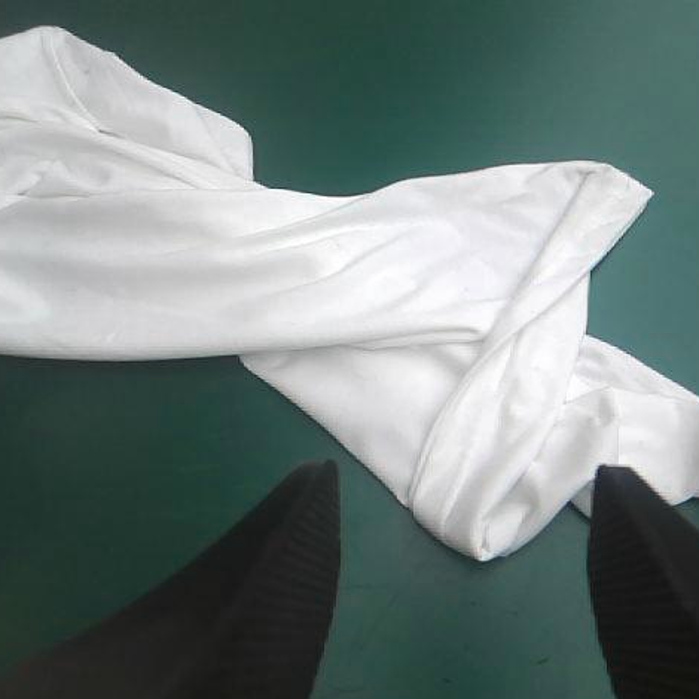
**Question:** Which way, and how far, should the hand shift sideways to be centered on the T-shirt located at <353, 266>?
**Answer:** left: 6.0 centimetres

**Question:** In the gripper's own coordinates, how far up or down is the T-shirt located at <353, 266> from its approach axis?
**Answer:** down: 4.2 centimetres

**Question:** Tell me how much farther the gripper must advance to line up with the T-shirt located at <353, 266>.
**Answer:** 28.7 centimetres

